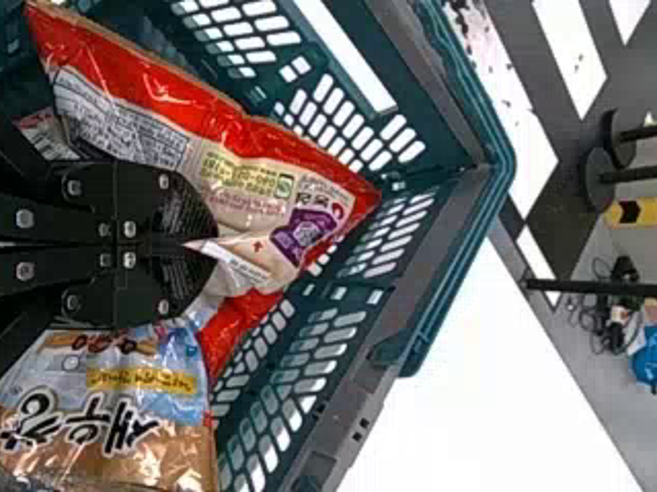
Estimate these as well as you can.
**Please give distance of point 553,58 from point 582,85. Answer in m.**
approx. 0.282 m

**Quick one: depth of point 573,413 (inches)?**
approx. 21.8 in

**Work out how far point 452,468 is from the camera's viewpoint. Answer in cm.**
approx. 42.1 cm

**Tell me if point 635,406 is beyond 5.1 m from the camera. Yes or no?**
no

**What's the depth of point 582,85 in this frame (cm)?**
approx. 209.7 cm

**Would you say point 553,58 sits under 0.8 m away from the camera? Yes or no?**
no

